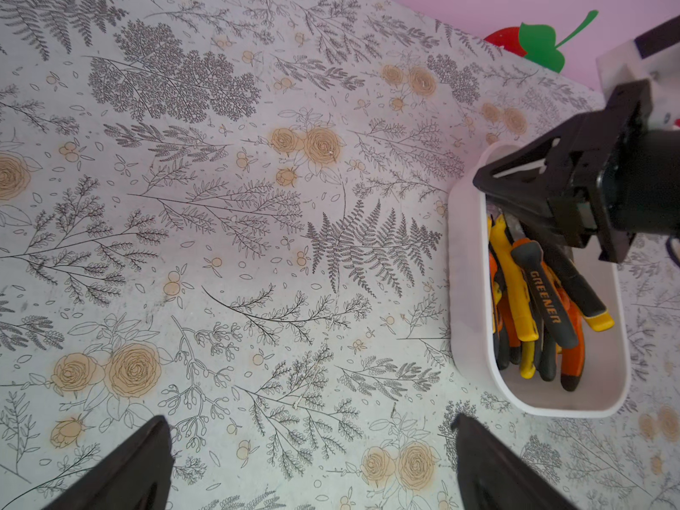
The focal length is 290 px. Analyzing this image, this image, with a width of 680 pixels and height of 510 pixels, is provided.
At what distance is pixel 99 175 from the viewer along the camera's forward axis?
9.34 inches

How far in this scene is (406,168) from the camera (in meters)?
0.340

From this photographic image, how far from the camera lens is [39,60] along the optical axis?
0.803 feet

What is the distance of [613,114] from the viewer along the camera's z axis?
194mm

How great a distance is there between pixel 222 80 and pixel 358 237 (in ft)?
0.687

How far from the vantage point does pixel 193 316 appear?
0.235 m

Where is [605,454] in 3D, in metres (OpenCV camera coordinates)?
(0.293, 0.207, 0.329)

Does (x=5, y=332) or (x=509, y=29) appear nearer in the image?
(x=5, y=332)

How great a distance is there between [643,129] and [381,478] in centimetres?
30.1

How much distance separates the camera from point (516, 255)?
0.289 m

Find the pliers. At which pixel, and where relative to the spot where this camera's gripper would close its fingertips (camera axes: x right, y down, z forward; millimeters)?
(540, 304), offset (189, -11, 180)

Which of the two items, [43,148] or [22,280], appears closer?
[22,280]

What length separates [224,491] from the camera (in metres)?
0.213

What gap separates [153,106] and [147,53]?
5.6 cm

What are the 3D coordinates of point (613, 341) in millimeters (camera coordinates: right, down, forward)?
(267, 80, 296)

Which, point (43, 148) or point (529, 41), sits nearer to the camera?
point (43, 148)

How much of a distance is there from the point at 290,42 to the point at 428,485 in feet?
1.493

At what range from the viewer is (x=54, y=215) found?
0.220 metres
